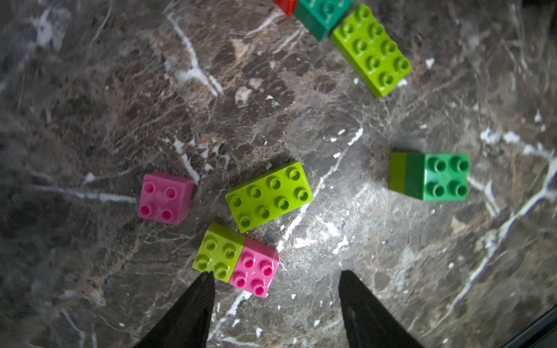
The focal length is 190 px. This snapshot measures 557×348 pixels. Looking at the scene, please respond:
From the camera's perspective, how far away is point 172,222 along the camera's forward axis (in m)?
0.150

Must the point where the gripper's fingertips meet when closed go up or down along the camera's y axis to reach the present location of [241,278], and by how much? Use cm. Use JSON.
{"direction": "down", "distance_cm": 3.1}

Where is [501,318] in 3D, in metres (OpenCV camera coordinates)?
(0.223, 0.136, 0.190)

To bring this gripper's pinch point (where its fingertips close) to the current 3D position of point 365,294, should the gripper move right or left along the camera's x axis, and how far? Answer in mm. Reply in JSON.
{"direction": "right", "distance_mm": 36}

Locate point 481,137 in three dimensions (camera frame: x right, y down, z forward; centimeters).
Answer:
(18.6, -2.6, 17.5)

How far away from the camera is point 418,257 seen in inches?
7.15

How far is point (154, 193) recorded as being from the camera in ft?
0.481

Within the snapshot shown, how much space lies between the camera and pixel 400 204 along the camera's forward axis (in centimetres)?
17.7

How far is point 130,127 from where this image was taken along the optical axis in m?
0.162

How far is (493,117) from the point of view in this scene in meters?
0.174

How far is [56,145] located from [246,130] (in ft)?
0.516

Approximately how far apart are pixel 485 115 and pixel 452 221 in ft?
0.306

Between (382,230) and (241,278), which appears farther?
(382,230)

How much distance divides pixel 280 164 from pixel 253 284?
9.4 centimetres

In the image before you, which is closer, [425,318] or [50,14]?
[50,14]

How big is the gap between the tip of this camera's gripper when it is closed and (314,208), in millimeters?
89

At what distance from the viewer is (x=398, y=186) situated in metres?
0.163

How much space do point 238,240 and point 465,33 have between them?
254 millimetres

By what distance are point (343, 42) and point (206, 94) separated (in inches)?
4.62

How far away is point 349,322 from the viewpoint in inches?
3.18

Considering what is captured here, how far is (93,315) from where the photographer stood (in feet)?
0.571

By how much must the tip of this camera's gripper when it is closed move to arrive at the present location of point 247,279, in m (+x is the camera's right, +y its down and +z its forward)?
(-0.021, 0.032, 0.061)

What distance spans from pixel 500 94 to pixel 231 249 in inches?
10.35

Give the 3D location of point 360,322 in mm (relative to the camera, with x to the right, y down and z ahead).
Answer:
(32, 52, 71)
